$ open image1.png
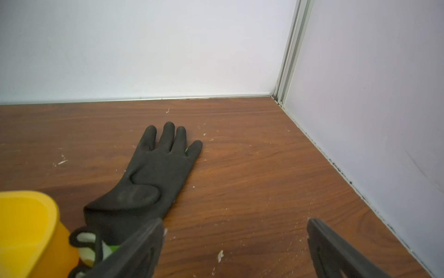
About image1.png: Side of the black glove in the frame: left.
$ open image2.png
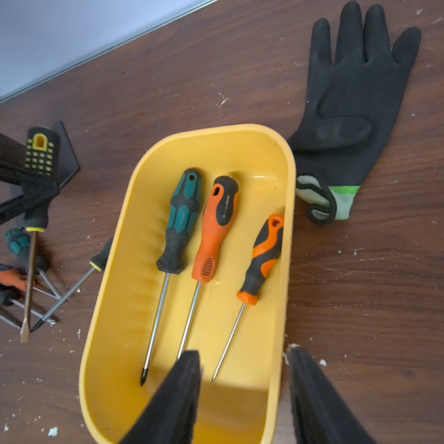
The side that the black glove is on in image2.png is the right.
